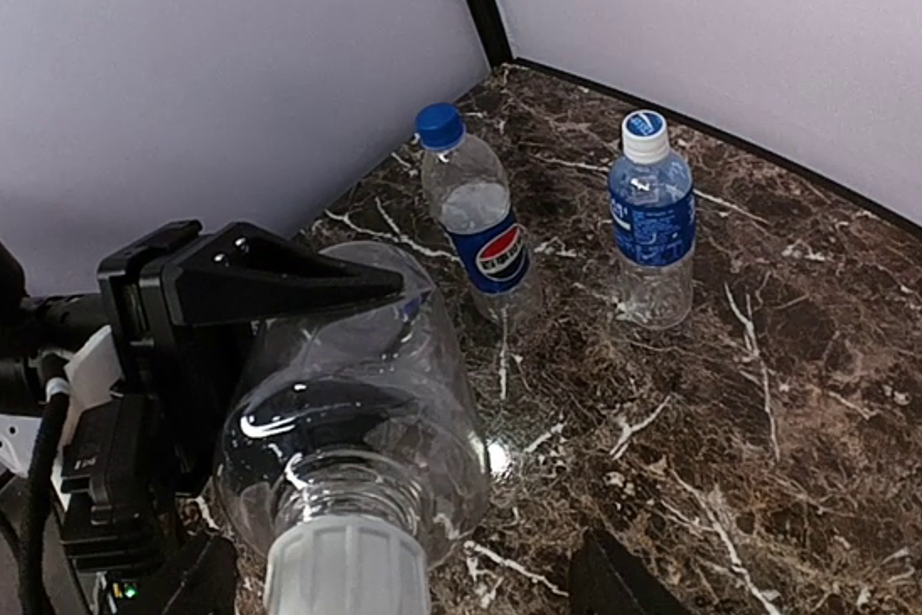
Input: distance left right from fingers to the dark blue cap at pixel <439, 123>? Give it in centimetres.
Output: right by 2.3 centimeters
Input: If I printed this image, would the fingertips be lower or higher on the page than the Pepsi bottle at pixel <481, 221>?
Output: lower
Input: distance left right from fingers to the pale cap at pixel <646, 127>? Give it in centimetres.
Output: right by 15.5 centimeters
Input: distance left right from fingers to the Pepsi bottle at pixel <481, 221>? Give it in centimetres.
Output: right by 5.7 centimeters
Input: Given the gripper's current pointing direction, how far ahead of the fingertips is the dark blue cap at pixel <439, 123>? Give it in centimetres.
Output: 31.7 centimeters
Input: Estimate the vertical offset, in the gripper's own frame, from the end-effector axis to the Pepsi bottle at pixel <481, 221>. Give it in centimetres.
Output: down by 6.4 centimeters
